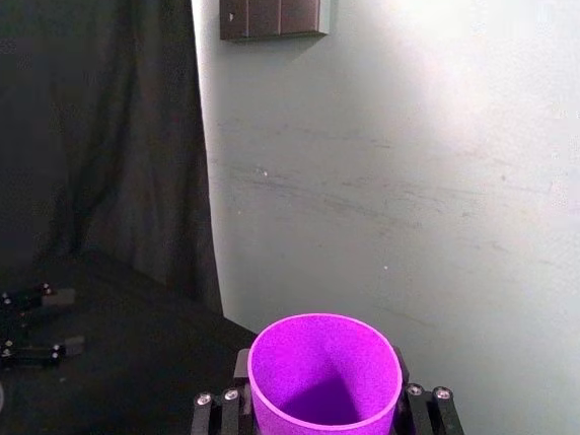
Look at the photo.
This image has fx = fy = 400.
- the point at (485, 354) z distance from camera: 710 mm
- camera depth of the point at (295, 349): 159 mm
- further back: the point at (507, 402) or the point at (80, 193): the point at (80, 193)
- measured depth of the point at (136, 98): 917 mm
- the point at (498, 270) observed depth: 664 mm
